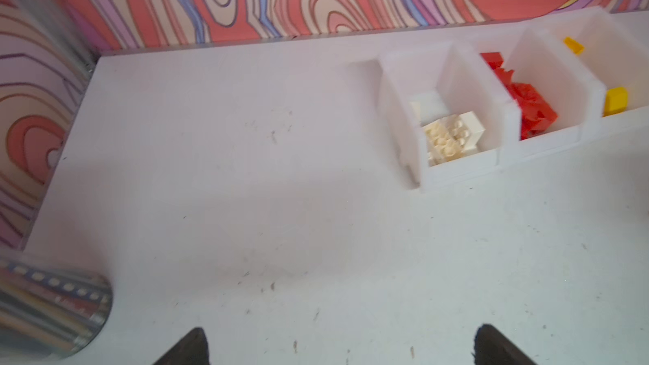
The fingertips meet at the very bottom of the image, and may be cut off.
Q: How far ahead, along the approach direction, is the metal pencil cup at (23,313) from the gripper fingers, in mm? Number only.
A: 104
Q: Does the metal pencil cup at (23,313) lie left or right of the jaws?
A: left
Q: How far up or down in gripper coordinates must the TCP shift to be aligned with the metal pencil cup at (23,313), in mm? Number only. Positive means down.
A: 102
